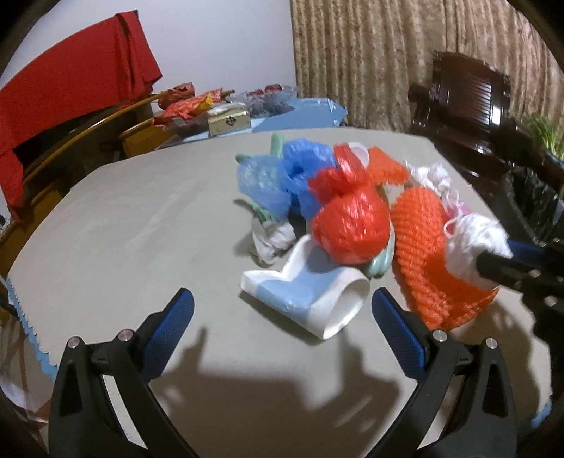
The depth at the point at (198,267) is 20.5 centimeters.
The estimated depth of the point at (340,392) from the camera is 11.0 centimeters.
In camera coordinates, the point at (320,350) has a depth of 13.5 centimeters.
Of the point at (363,393) and the point at (431,272), nearest the camera position is the point at (363,393).
The segment joining the point at (363,393) and the point at (431,272) has a length of 10.6 centimeters.
Along the camera's viewing axis, the point at (315,416) is 9.9 centimeters out.
